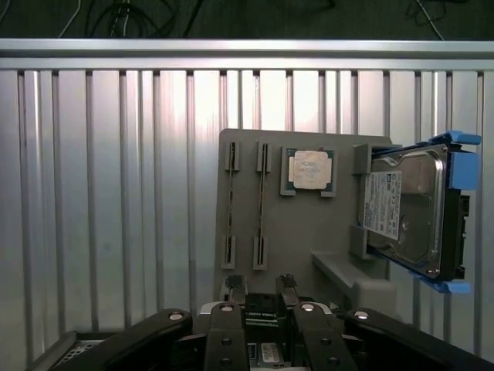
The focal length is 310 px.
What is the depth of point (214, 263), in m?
0.364
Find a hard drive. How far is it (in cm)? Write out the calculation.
Location: (412, 214)
Edges: (410, 269), (418, 145)
Size in pixels = √((418 − 410)² + (269 − 145)²) = 124 px
Physical size ≈ 10.3 cm
Depth = focal length × physical size / size in pixels = 310 × 10.3 / 124 = 25.8 cm
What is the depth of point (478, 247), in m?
0.381
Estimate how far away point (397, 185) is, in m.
0.273
